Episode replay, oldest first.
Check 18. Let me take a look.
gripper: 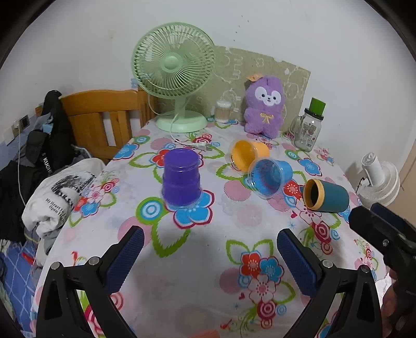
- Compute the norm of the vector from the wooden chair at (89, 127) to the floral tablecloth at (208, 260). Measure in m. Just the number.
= 0.838
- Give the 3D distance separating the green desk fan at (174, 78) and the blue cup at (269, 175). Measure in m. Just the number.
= 0.323
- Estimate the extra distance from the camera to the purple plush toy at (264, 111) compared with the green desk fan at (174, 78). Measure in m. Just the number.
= 0.136
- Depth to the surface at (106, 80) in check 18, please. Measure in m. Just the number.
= 0.487
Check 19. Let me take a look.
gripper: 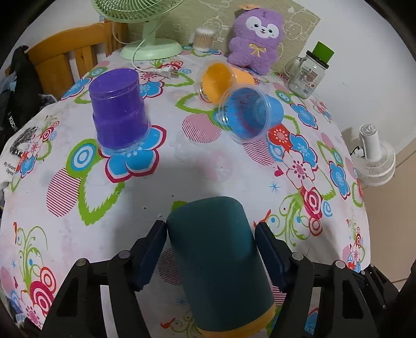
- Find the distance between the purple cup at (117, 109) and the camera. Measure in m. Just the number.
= 0.124
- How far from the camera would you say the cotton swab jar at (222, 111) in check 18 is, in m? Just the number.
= 0.537
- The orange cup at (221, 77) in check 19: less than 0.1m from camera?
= Nope
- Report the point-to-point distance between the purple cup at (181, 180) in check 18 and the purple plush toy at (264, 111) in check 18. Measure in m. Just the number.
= 0.392
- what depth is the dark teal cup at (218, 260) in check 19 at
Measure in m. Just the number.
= 0.091
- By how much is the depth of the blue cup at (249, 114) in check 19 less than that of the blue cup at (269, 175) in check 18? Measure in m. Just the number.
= 0.105
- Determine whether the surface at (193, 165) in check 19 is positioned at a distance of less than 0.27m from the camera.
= Yep
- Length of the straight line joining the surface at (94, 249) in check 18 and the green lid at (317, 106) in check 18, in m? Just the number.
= 0.661
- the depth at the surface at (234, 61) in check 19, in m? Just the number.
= 0.338
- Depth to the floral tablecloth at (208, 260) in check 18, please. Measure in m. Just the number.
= 0.204
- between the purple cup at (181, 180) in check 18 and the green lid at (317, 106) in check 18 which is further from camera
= green lid
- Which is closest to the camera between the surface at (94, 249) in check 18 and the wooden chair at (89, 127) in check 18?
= surface at (94, 249) in check 18
